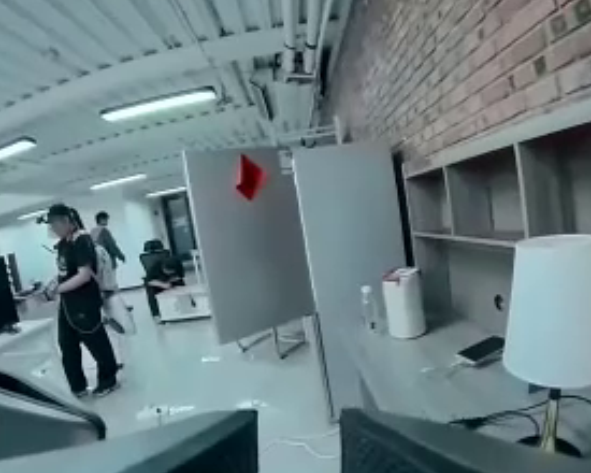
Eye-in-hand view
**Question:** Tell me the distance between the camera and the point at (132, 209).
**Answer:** About 4.33 m.

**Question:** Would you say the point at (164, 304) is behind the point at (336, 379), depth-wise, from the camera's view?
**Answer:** Yes

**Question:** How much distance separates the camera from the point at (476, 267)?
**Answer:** It's roughly 1.01 m from the lens.

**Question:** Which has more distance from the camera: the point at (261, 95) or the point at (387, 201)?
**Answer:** The point at (261, 95) is further away.

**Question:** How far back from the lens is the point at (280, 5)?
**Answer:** That's 2.49 m.

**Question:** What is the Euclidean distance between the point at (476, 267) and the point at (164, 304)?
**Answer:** Just about 4.17 m.

